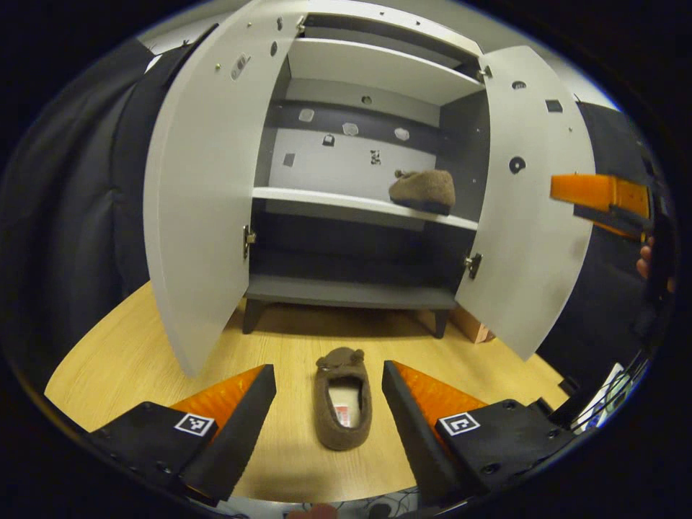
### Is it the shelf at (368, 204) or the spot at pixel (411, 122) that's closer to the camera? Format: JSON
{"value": "shelf at (368, 204)"}

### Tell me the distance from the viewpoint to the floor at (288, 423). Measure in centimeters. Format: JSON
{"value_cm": 26.3}

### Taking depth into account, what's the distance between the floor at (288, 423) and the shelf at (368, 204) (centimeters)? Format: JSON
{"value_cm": 45.2}

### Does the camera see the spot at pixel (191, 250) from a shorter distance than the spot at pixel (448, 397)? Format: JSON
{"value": false}

